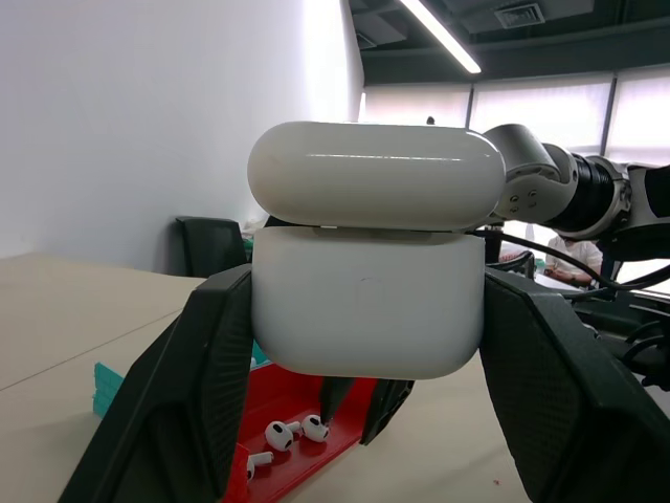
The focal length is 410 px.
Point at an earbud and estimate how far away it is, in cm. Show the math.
Position in the image: (277, 432)
Opposite edges: (265, 436), (292, 436)
Apparent size = 292 - 265 = 27 px
Actual size ≈ 1.9 cm
Depth = focal length * actual size / apparent size = 410 * 1.9 / 27 = 28.9 cm
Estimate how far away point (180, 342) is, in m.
0.065
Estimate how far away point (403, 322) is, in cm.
8.3
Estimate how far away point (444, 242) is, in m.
0.084
